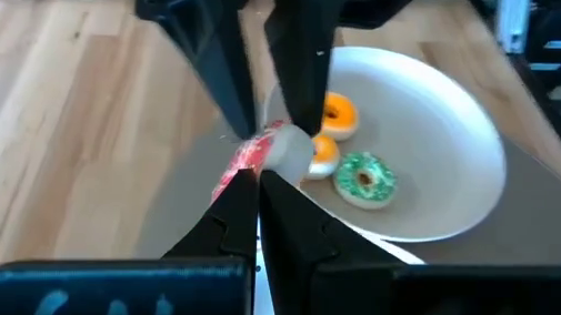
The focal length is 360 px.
Question: Distance of the small donut near 363,179 from the lens?
Answer: Estimated at 28.9 cm.

Question: What's the minimum gripper opening that fits around the small donut near 363,179?
Answer: Somewhere near 4.6 cm.

